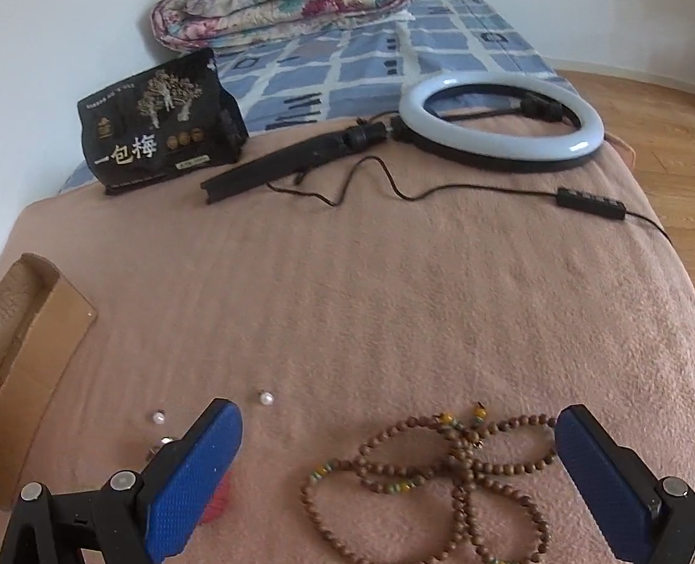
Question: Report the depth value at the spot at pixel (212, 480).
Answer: Approx. 88 mm.

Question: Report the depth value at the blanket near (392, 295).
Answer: Approx. 284 mm.

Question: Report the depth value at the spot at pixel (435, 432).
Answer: Approx. 213 mm.

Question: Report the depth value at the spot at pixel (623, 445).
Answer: Approx. 175 mm.

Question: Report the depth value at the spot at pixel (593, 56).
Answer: Approx. 1206 mm.

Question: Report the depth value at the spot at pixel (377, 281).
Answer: Approx. 296 mm.

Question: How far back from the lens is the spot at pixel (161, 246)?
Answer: Approx. 386 mm.

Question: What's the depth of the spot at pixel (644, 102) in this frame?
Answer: Approx. 1046 mm.

